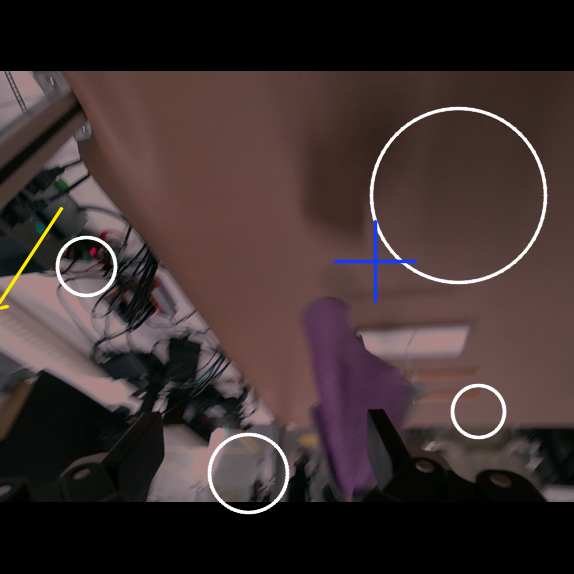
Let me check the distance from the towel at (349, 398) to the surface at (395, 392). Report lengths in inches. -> around 1.6 inches
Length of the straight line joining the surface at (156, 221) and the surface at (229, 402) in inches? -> around 24.8 inches
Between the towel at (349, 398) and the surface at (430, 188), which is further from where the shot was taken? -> the surface at (430, 188)
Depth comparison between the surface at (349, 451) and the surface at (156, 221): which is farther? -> the surface at (156, 221)
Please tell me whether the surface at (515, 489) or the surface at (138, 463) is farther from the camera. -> the surface at (138, 463)
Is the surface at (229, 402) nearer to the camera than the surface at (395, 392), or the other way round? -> the surface at (395, 392)
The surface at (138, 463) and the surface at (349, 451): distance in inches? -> around 7.5 inches
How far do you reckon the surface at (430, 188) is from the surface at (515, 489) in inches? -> around 16.0 inches
